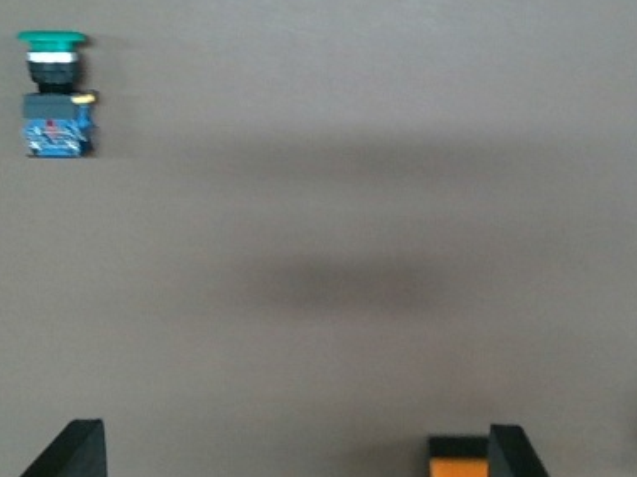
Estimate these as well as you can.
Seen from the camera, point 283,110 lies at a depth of 0.43 meters.
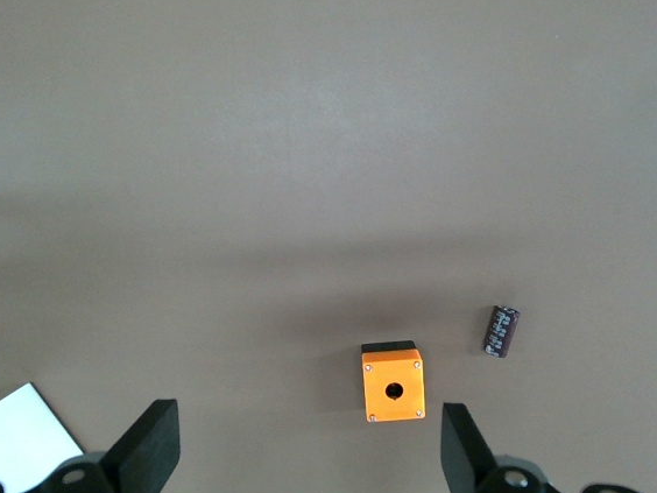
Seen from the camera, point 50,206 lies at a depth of 0.59 meters.
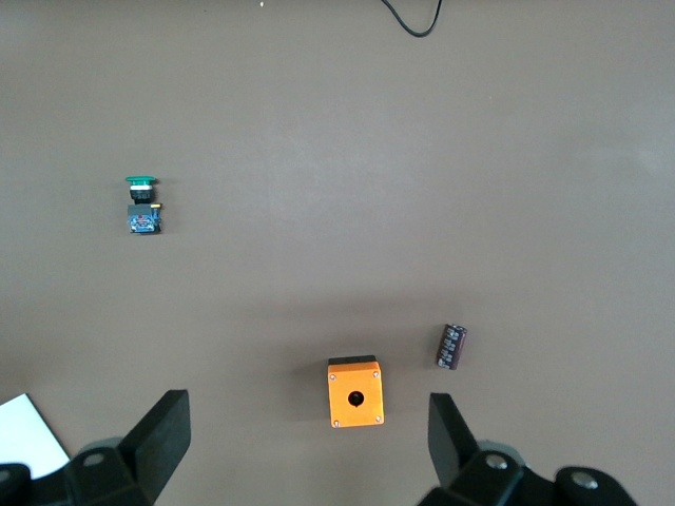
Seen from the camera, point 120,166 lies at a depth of 0.59 meters.
